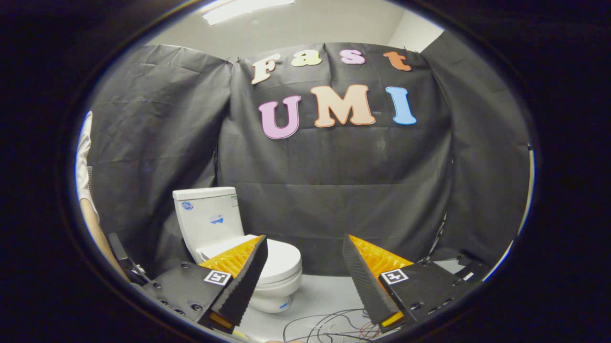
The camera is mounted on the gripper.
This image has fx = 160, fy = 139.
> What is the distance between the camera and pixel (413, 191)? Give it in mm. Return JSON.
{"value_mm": 757}
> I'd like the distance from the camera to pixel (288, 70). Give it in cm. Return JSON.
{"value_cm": 83.5}
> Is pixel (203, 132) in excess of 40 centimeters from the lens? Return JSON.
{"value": true}
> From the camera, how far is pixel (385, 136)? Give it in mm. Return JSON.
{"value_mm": 759}
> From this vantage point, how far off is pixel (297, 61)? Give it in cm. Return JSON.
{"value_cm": 79.6}
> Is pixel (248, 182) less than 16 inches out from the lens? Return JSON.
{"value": false}
